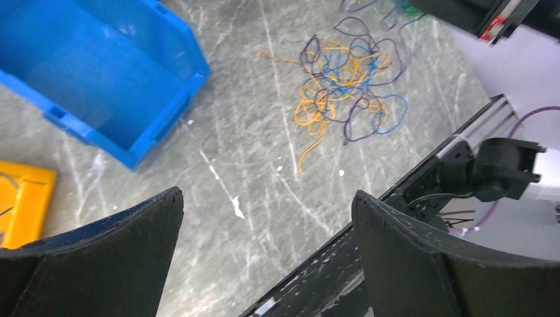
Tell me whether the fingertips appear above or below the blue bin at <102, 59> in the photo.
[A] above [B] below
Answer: [B]
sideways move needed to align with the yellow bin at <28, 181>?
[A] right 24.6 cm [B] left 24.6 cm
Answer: [B]
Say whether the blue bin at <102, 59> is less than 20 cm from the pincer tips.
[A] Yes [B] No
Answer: [B]
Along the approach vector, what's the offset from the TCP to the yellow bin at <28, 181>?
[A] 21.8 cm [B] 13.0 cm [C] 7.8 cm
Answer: [C]
